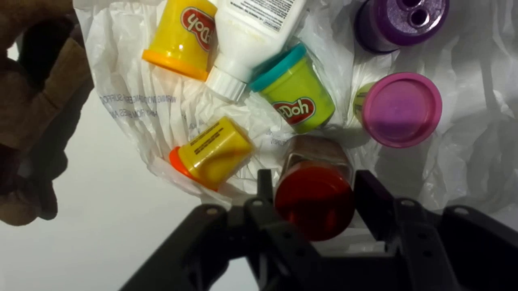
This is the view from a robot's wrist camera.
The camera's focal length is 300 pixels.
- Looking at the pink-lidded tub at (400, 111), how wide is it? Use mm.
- about 53 mm
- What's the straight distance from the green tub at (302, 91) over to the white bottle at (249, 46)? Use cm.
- about 5.1 cm
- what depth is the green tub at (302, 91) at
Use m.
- about 0.215 m
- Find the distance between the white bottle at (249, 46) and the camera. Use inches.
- about 8.6 in
